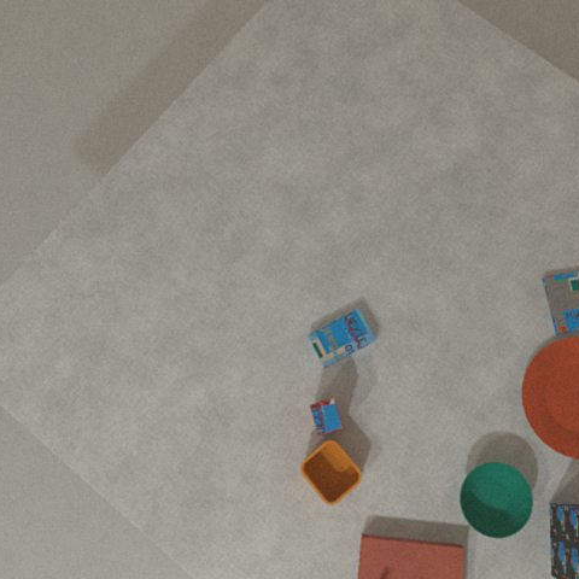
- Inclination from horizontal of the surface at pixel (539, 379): 17°
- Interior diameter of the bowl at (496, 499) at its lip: 9.8 cm
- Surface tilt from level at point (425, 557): 0°
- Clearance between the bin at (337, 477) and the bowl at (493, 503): 13.7 cm
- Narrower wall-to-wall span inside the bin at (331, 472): 5.8 cm
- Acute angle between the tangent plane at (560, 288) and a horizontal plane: 0°
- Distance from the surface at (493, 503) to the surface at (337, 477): 22.9 cm
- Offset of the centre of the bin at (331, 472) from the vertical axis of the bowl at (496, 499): 23.1 cm
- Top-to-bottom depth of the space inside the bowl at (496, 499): 3.9 cm
